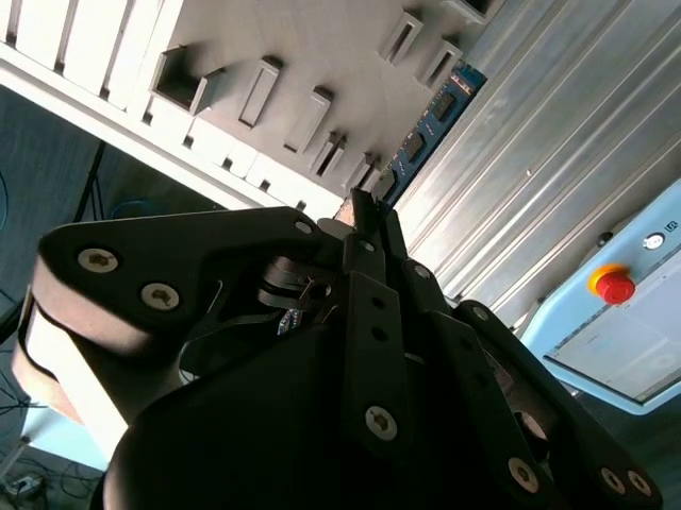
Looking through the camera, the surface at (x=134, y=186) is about 51.1 inches away.
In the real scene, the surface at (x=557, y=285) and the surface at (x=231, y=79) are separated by 14.8 inches, point to point.
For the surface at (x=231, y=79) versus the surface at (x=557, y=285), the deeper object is the surface at (x=557, y=285).
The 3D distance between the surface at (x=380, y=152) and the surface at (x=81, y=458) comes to 85.9 inches.
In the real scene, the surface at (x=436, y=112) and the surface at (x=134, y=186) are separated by 52.8 inches, point to point.
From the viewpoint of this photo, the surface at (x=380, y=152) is 14.7 inches away.
